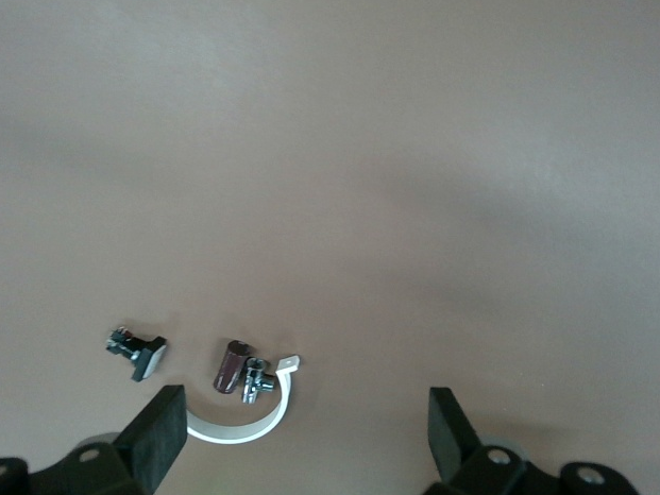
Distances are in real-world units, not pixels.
The distance separating pixel (411, 446) and pixel (327, 191) is roughly 14.7 inches.
Ranking pixel (411, 446) and pixel (590, 202) by depth, the farther comes out as pixel (411, 446).
In camera coordinates, pixel (57, 348) has a depth of 20.2 inches.
Out of pixel (171, 428) and pixel (300, 39), closest to the camera is pixel (171, 428).
Along the camera's viewing axis, pixel (327, 191) is 18.0 inches out.
